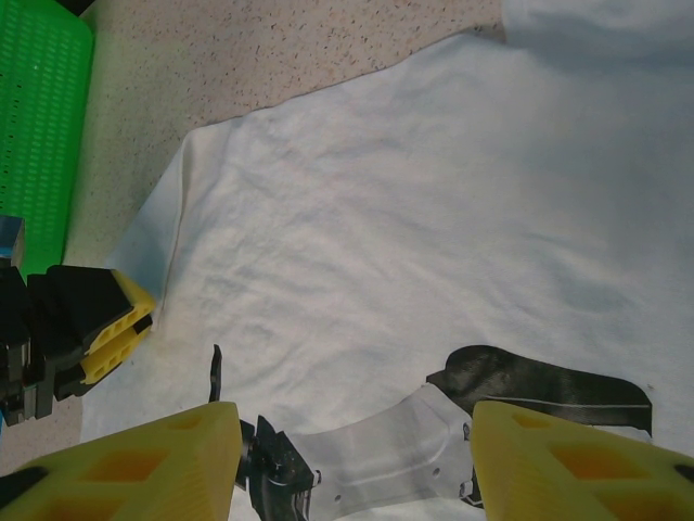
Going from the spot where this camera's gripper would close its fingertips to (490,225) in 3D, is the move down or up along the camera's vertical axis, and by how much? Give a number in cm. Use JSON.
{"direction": "up", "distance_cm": 5.1}

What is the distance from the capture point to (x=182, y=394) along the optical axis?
300 millimetres

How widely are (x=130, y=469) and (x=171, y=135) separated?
1.097ft

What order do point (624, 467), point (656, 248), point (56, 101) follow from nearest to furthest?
point (624, 467)
point (656, 248)
point (56, 101)

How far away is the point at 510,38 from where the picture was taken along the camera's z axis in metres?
0.179

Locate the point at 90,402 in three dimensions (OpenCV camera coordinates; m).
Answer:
(-0.241, 0.128, 0.393)

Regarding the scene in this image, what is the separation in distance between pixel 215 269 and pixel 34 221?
28.9 cm

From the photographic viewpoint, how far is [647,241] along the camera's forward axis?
0.463 ft

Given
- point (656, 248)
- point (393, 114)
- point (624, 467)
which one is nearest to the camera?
point (624, 467)

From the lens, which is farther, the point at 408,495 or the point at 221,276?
the point at 221,276

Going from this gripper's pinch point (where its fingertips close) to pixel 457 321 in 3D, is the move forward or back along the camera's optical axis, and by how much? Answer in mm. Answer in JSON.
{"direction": "forward", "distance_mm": 86}

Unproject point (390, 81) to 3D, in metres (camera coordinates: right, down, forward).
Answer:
(0.022, -0.093, 0.216)

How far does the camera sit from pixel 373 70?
0.224m

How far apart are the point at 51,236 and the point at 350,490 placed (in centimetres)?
44.1

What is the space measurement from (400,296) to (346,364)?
4.5cm

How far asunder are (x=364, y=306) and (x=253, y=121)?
155 mm

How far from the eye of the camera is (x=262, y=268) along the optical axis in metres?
0.260

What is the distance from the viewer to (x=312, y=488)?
0.706 feet

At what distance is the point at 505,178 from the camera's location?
0.570 ft

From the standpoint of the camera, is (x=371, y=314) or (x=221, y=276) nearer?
(x=371, y=314)

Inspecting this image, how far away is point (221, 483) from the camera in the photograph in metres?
0.082

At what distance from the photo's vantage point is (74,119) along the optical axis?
1.536 ft

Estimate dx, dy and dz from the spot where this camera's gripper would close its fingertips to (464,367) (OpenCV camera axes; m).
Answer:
(0.047, 0.008, 0.082)

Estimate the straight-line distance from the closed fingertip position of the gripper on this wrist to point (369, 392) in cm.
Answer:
11.2

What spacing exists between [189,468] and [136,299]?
0.250 meters

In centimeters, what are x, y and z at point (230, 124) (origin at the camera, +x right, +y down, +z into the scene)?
(-8.3, -9.9, 29.9)

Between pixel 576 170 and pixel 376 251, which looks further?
pixel 376 251
